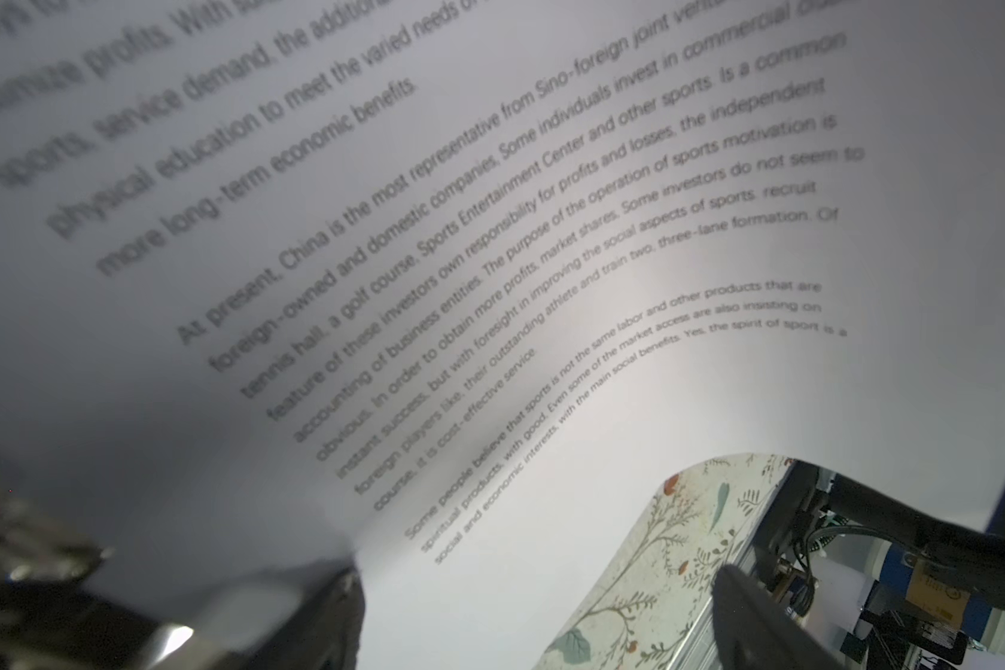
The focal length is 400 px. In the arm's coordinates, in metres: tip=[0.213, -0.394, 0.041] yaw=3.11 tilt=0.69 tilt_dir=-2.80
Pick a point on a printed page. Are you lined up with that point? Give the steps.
Printed page: at (398, 270)
Where the gripper would land if it went straight down: (477, 534)
Error right in the image ≈ -0.019 m
Error up in the image ≈ 0.069 m
Image right, in the arm's axes = (cos(yaw), sin(yaw)) = (cos(3.11), sin(3.11)) = (-1.000, 0.032)
Image up, in the arm's axes = (-sin(yaw), cos(yaw)) = (-0.032, -1.000)
Move = error right * image right + error up * image up = -0.019 * (-1.000, 0.032) + 0.069 * (-0.032, -1.000) = (0.017, -0.070) m
Target = tip + move = (0.213, -0.394) + (0.017, -0.070) = (0.230, -0.464) m
Length of the move = sqrt(0.017^2 + (-0.070)^2) = 0.072 m
Lined up (within 0.02 m)? 0.072 >= 0.02, so no
